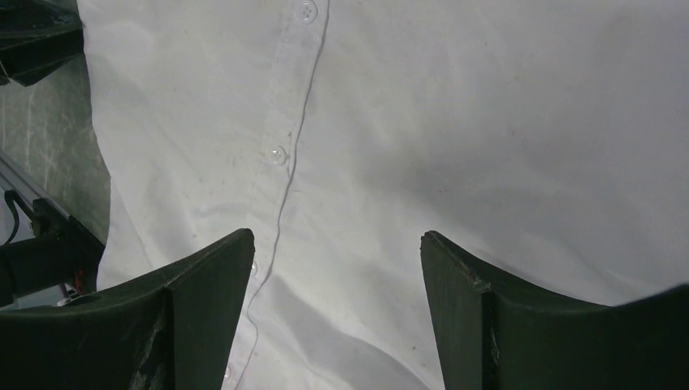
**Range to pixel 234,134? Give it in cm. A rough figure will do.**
24 centimeters

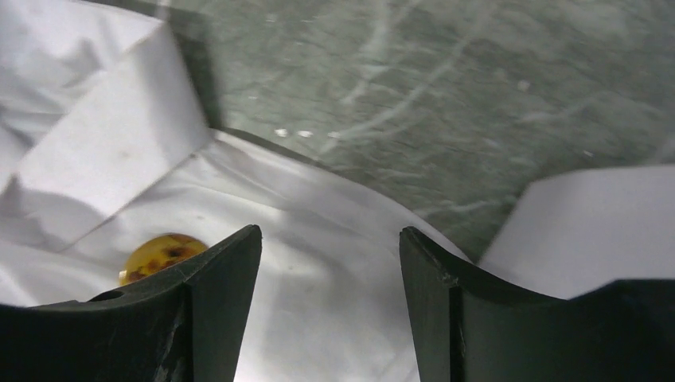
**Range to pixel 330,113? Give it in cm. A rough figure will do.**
14 centimeters

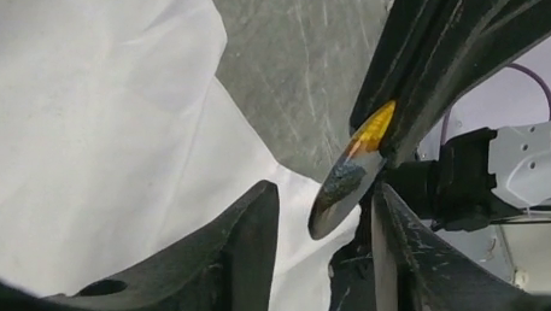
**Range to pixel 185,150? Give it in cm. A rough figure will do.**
32 centimeters

